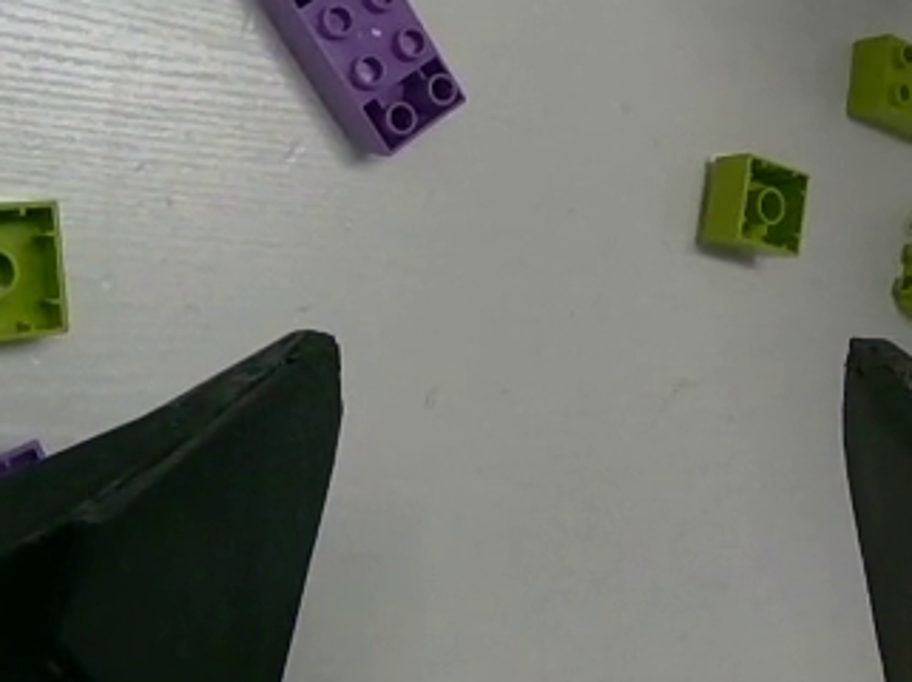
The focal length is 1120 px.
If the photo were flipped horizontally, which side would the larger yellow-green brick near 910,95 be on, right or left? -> left
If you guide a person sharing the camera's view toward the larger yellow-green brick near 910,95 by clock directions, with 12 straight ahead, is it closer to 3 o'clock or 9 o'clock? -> 3 o'clock
